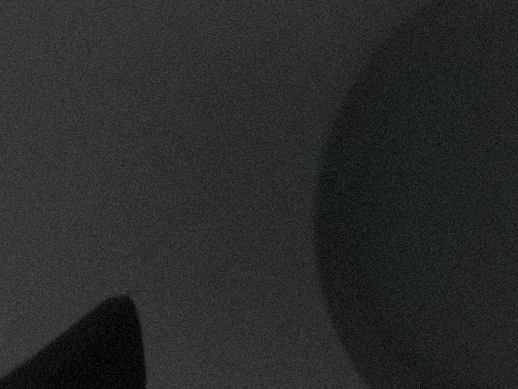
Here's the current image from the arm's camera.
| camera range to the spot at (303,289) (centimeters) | 23 |
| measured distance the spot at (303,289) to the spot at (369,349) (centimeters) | 3 |
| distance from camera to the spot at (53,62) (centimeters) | 23 |
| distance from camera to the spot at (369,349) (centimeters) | 23 |
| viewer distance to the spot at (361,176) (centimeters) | 23 |
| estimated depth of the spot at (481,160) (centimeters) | 22 |
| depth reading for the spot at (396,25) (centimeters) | 22 |
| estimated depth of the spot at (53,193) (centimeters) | 23 |
